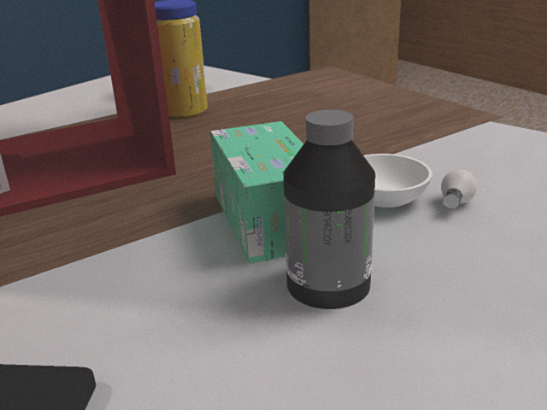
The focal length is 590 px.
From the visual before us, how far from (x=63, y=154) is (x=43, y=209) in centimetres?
11.7

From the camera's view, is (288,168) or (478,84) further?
(478,84)

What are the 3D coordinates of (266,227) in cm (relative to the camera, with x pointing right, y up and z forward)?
(-0.5, -1.7, 44.5)

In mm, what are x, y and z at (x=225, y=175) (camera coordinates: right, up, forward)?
(-40, 25, 491)

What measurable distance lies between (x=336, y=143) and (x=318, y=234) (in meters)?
0.059

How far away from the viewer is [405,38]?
167.89 inches

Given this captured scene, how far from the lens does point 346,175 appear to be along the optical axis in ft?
1.196

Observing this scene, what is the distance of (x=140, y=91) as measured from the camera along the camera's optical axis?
2.035 feet

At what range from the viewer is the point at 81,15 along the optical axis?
3130 mm

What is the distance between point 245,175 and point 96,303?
0.141 metres

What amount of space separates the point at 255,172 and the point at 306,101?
15.37 inches

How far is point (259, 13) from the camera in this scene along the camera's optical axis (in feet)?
12.299

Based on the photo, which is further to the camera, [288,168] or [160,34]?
[160,34]

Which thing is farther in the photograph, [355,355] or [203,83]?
[203,83]

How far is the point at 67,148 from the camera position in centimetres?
66.5

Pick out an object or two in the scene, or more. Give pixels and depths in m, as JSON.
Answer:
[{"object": "bulb", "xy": [458, 188], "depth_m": 0.509}, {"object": "jar", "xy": [181, 58], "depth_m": 0.724}]

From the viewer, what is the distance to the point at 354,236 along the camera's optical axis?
380 mm

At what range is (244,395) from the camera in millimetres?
336
